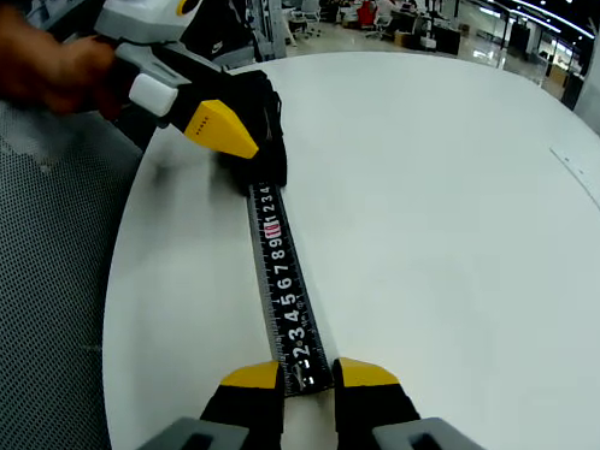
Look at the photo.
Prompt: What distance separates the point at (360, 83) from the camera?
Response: 13.7 inches

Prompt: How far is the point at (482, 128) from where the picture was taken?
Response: 10.3 inches

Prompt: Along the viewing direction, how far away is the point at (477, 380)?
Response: 3.9 inches

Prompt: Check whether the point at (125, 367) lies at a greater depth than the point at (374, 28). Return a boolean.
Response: false

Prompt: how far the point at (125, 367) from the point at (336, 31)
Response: 211.6 inches

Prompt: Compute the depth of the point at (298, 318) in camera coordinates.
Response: 4.9 inches

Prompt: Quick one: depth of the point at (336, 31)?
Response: 150.4 inches

